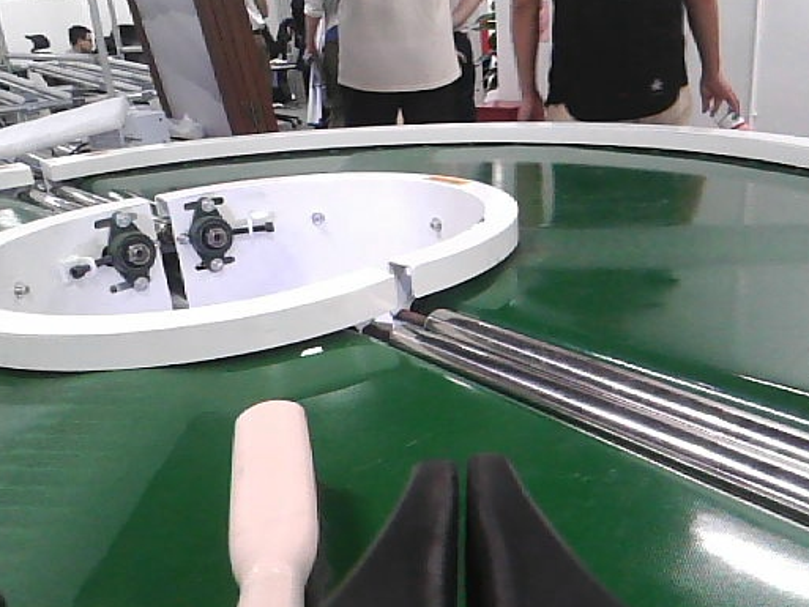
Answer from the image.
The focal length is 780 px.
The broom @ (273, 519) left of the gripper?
yes

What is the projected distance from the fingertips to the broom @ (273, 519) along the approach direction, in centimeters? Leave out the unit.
17.4

